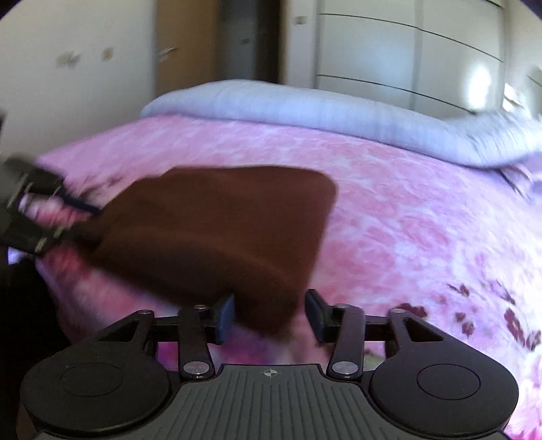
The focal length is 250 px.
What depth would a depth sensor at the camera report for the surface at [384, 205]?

39.5cm

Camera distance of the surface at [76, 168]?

45.9cm

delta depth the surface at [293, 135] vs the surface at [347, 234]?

44.0cm

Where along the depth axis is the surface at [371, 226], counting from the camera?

32.9cm

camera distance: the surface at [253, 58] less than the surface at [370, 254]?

No

